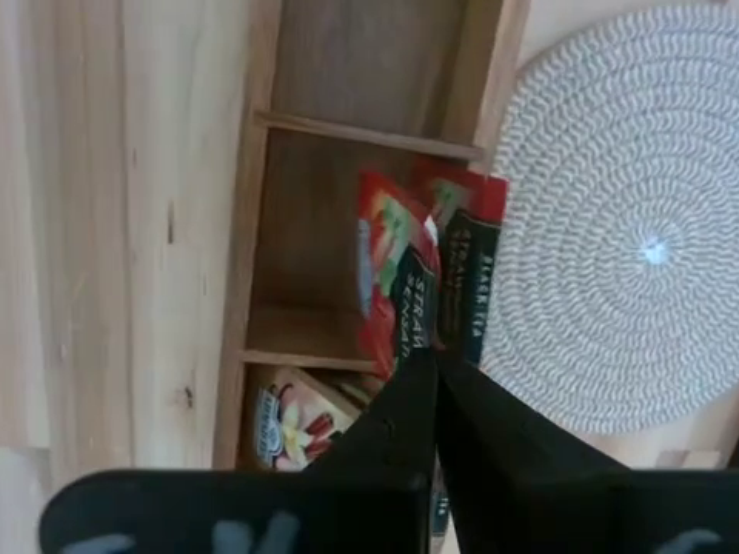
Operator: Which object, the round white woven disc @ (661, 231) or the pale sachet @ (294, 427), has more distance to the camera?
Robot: The round white woven disc
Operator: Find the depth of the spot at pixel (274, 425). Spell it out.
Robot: Nineteen centimetres
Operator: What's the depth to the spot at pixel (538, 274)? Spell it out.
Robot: Twenty-two centimetres
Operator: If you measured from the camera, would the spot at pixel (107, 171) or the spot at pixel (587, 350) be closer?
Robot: The spot at pixel (107, 171)
